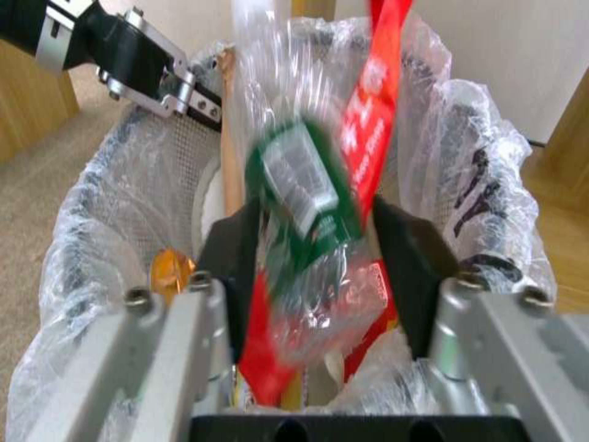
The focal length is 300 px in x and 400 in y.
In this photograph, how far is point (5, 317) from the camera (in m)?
0.526

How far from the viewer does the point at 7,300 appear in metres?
0.544
